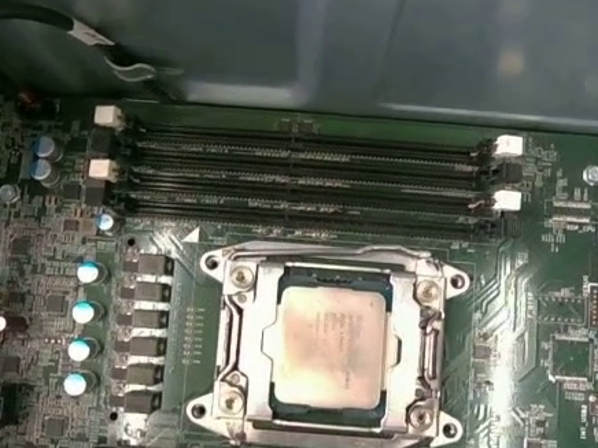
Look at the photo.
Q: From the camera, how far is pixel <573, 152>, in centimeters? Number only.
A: 21.7
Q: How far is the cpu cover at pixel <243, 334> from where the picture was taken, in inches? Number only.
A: 7.8
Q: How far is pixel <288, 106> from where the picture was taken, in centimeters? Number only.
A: 21.9
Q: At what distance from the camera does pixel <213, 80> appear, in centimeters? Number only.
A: 21.2
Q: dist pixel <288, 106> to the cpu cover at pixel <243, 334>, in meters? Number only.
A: 0.091
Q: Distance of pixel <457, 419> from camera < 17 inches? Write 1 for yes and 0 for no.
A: 1
